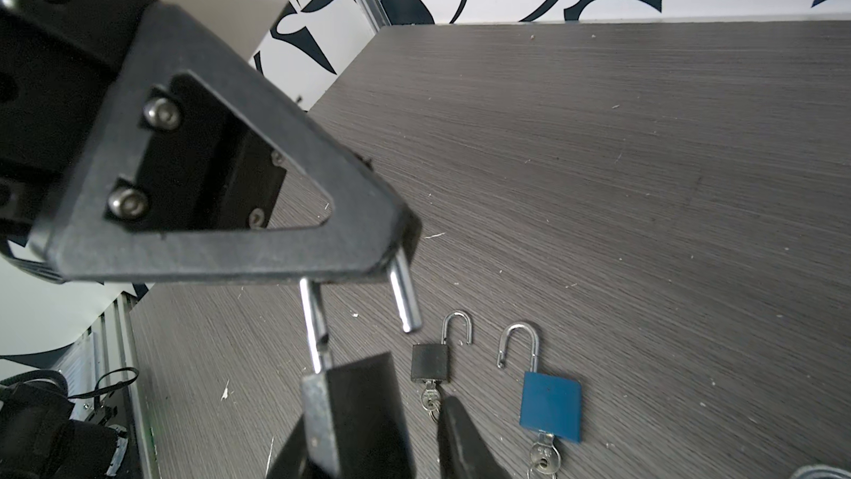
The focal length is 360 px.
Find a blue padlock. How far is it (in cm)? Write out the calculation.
Pixel: (553, 397)
Edges: (520, 410), (581, 393)
Apparent size = sqrt((581 - 520)^2 + (410 - 393)^2) = 63 px
True size ≈ 4.1 cm
Depth = focal length * true size / apparent size = 360 * 4.1 / 63 = 23.4 cm
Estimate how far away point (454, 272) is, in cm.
35.3
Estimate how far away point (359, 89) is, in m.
0.66
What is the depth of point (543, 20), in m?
0.55
